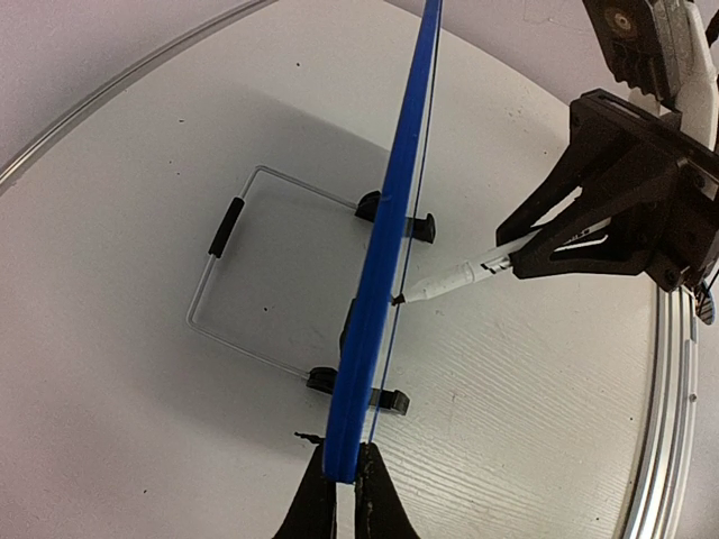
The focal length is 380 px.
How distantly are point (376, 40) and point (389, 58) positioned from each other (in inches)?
2.01

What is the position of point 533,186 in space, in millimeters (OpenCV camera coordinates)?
(228, -94, 433)

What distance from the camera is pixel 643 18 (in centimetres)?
8.8

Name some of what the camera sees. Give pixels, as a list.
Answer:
- wire stand (226, 228)

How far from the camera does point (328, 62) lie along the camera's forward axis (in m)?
0.46

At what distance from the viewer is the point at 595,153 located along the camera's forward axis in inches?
5.72

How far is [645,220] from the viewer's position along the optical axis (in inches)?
5.55

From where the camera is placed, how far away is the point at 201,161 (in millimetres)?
338

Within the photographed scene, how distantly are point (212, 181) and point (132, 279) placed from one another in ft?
0.38

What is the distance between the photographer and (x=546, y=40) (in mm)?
524

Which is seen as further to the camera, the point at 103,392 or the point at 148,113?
the point at 148,113

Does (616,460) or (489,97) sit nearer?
(616,460)

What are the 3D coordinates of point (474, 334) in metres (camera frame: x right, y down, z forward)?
(0.109, 0.062, 0.319)

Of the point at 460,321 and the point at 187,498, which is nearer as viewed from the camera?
the point at 187,498

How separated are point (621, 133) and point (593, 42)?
54.1 centimetres

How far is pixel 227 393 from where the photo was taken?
0.826 ft

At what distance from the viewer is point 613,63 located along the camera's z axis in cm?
11.9

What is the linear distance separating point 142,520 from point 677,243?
35.6 centimetres
